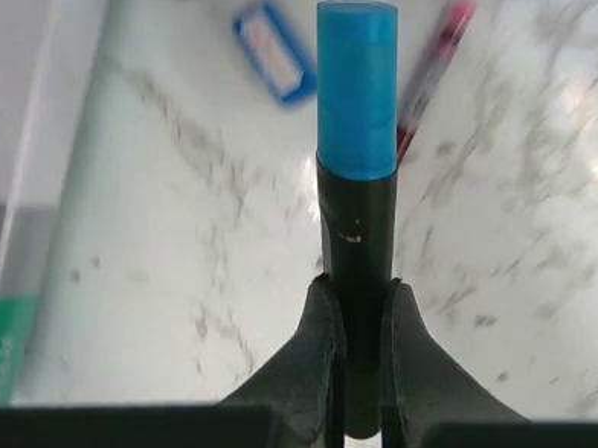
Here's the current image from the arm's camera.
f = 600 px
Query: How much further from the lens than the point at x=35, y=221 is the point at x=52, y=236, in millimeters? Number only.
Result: 43
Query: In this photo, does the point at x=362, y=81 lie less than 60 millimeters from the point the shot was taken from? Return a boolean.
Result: false
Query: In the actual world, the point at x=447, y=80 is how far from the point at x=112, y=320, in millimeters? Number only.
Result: 204
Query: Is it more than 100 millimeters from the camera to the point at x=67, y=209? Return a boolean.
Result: true
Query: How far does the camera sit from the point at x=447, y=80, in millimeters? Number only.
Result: 268
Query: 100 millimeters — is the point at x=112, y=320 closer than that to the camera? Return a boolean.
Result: false
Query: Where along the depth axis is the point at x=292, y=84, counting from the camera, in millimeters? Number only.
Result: 227
